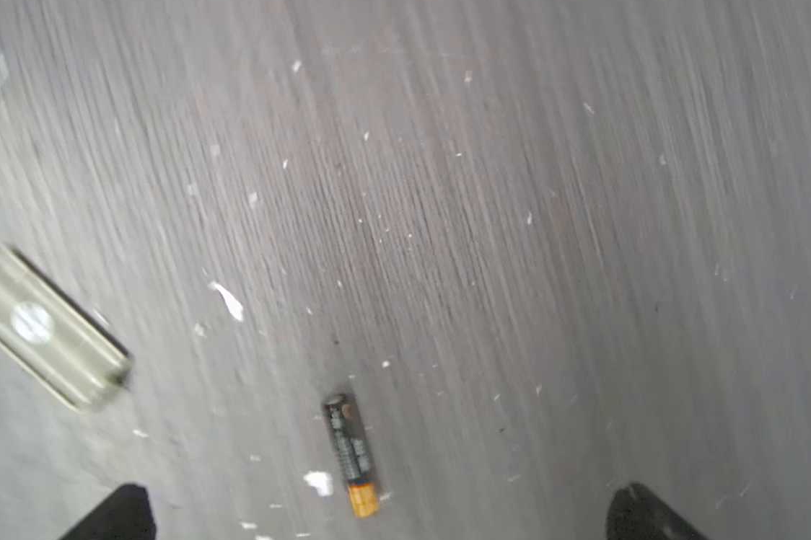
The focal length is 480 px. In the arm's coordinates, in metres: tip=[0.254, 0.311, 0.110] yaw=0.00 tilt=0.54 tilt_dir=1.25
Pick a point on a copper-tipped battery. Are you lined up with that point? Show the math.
Copper-tipped battery: pixel (350, 447)
Going straight down, the gripper lands at: (332, 380)
Gap right in the image ≈ 0.008 m
Gap up in the image ≈ -0.025 m
Image right, in the arm's axes = (cos(yaw), sin(yaw)) = (cos(0.00), sin(0.00)) = (1.000, 0.000)
Image up, in the arm's axes = (-sin(yaw), cos(yaw)) = (0.000, 1.000)
Move = gap right · image right + gap up · image up = 0.008 · (1.000, 0.000) + (-0.025) · (0.000, 1.000) = (0.008, -0.025) m
Target = tip + move = (0.254, 0.311) + (0.008, -0.025) = (0.262, 0.286) m
Distance to move = √(0.008² + (-0.025)²) = 0.026 m
Lined up (within 0.02 m)? 0.026 ≥ 0.02, so no
